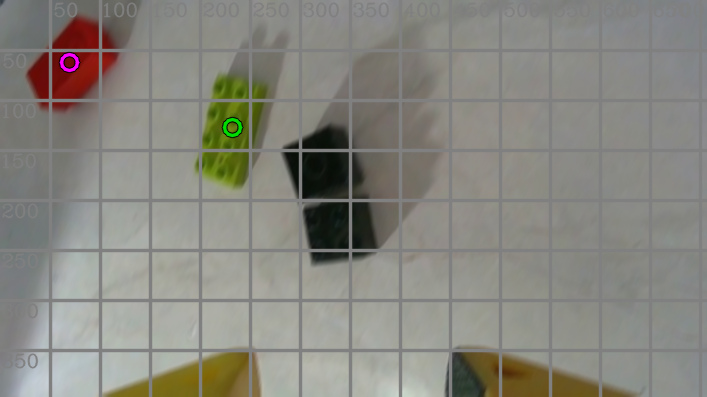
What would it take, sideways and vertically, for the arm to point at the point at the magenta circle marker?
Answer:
192 mm left / 2 mm up
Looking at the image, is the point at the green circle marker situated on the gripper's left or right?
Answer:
left
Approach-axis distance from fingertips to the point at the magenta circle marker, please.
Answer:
272 mm
